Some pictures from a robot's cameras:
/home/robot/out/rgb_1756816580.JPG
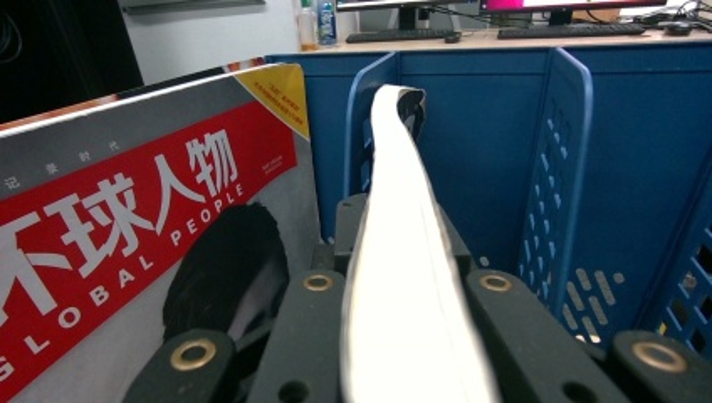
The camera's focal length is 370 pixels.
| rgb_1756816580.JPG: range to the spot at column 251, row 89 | 200 mm |
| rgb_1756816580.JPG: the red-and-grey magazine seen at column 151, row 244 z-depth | 140 mm |
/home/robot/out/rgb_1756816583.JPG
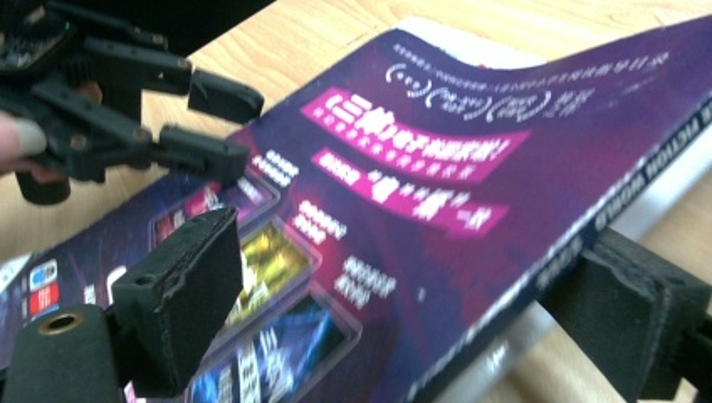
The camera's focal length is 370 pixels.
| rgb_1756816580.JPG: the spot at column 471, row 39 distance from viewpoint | 1304 mm |
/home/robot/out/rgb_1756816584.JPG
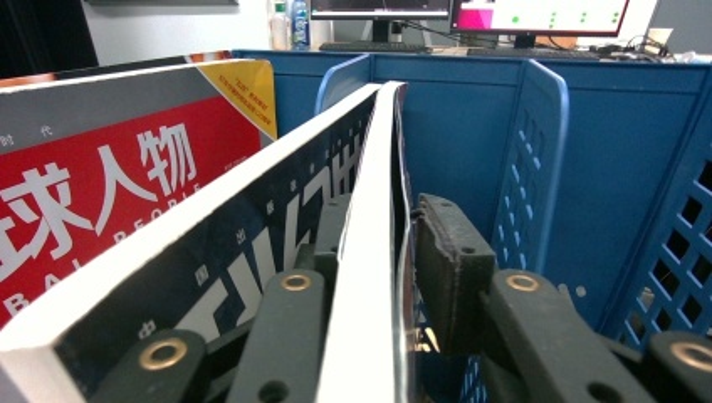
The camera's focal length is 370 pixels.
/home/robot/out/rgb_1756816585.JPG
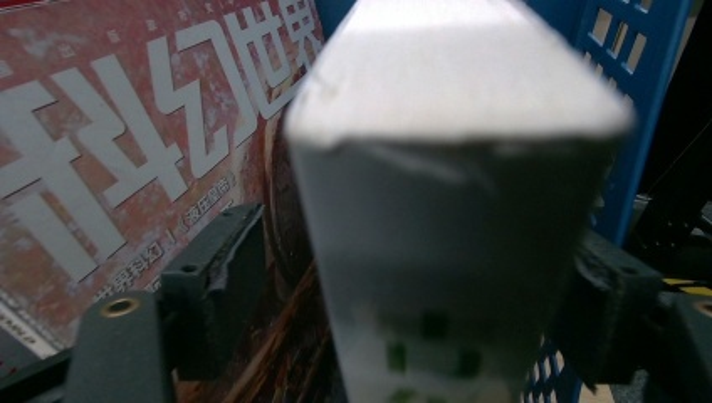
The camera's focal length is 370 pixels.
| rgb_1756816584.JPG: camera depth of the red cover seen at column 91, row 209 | 124 mm |
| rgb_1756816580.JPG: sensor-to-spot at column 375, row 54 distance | 210 mm |
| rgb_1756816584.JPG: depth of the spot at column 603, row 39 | 1402 mm |
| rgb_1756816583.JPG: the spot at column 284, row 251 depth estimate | 150 mm |
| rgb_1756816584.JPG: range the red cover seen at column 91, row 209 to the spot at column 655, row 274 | 268 mm |
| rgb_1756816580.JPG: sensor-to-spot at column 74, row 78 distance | 1240 mm |
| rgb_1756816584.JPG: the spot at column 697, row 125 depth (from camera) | 173 mm |
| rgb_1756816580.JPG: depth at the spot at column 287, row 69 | 216 mm |
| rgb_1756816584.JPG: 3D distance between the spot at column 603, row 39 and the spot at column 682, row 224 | 1603 mm |
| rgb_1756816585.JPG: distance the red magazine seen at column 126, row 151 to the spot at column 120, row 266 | 29 mm |
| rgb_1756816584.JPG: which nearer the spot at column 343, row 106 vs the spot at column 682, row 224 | The spot at column 343, row 106 |
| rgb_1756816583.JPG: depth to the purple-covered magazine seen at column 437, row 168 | 152 mm |
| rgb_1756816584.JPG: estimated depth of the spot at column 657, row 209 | 195 mm |
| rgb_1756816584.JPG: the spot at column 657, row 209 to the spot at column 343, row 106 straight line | 181 mm |
